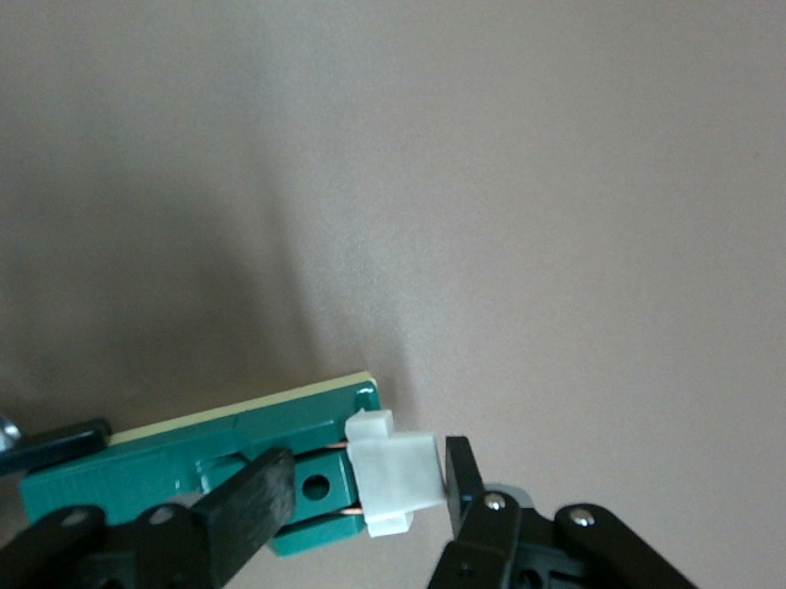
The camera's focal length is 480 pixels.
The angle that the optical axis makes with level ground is 77 deg.
